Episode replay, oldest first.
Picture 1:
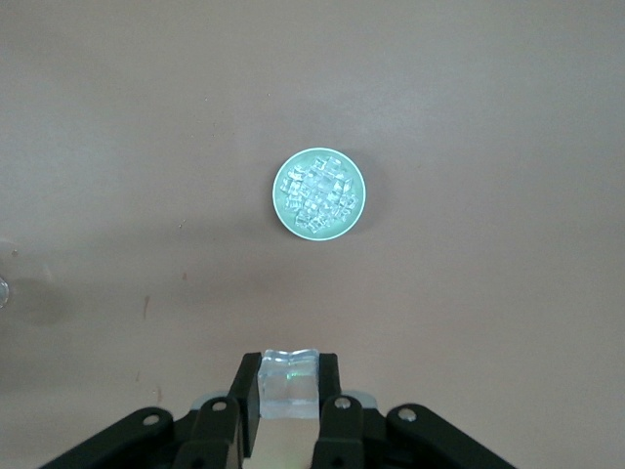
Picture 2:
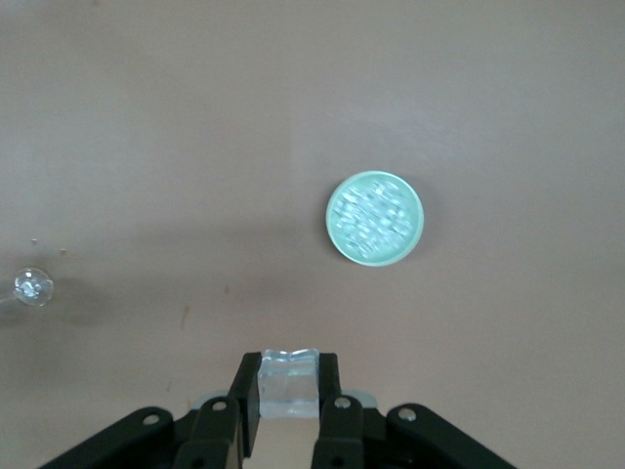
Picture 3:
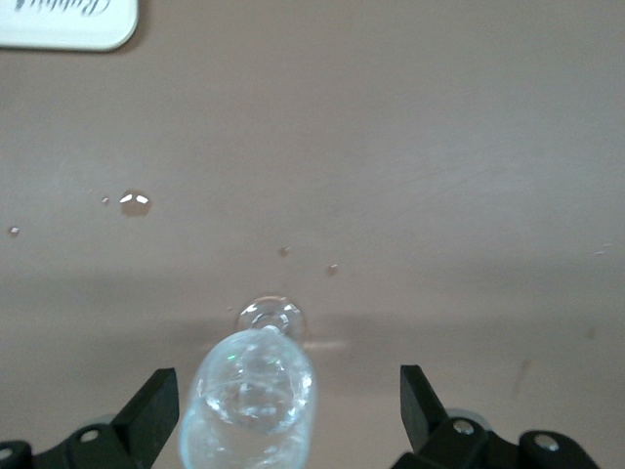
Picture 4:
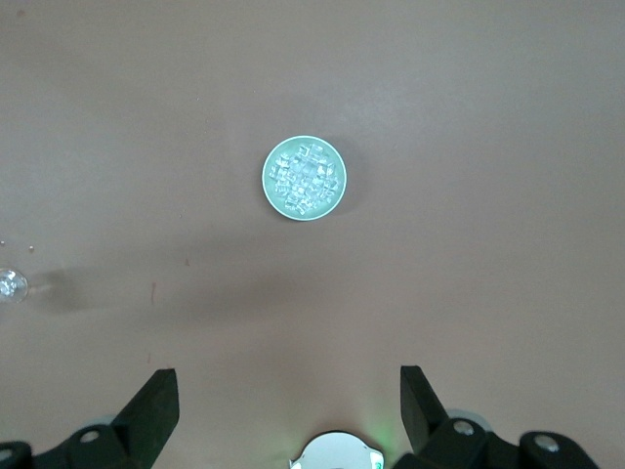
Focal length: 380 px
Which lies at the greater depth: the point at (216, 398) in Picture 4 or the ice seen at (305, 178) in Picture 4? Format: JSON {"answer": "point at (216, 398) in Picture 4"}
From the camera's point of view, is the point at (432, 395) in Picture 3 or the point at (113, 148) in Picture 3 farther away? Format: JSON {"answer": "point at (113, 148) in Picture 3"}
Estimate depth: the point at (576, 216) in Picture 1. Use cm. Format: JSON {"answer_cm": 60.1}
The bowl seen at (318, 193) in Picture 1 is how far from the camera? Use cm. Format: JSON {"answer_cm": 56.9}
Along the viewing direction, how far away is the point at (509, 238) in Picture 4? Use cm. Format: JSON {"answer_cm": 67.4}
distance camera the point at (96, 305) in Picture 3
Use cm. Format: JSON {"answer_cm": 37.9}
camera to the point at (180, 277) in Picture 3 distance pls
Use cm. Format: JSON {"answer_cm": 38.0}
